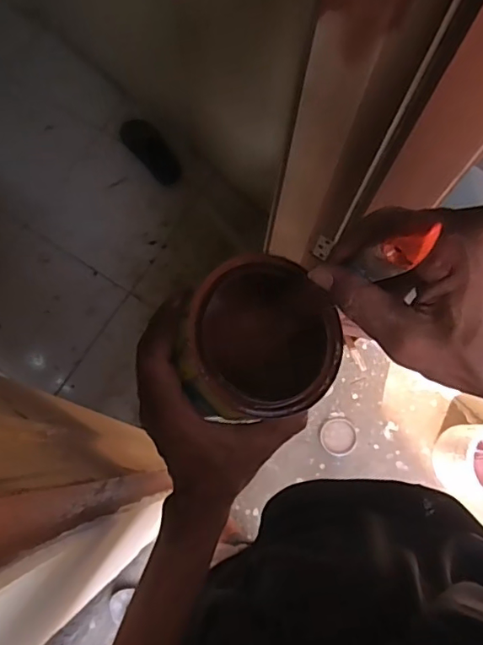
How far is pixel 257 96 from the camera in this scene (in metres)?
1.387

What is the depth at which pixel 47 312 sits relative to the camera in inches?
59.15

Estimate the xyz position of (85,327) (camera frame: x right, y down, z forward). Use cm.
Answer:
(-45.0, 1.4, 148.4)

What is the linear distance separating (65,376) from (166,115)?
31.85 inches

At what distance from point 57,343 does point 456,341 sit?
1.418 m

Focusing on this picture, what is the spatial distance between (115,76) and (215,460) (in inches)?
57.39

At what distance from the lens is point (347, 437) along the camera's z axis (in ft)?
4.332

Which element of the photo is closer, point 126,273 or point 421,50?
point 421,50

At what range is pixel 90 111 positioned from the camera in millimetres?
1664

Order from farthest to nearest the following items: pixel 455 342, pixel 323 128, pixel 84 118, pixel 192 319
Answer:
pixel 84 118, pixel 323 128, pixel 192 319, pixel 455 342

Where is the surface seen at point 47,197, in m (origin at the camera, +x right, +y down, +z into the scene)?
(-0.592, -0.381, 1.581)

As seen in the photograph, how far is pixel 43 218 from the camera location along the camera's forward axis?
1549mm

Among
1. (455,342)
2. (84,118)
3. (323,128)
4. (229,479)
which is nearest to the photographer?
(455,342)

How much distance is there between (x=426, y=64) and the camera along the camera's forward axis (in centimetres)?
44.6

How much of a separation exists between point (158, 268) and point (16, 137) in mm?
639

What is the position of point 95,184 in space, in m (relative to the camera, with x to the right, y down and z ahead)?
(-0.448, -0.421, 1.595)

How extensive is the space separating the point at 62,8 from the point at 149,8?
0.969 feet

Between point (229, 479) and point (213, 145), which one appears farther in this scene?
point (213, 145)

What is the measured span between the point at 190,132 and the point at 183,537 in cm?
135.4

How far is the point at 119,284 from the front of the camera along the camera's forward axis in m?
1.533

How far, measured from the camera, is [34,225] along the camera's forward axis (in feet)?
5.057

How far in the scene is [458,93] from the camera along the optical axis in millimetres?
412

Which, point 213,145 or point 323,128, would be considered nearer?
point 323,128
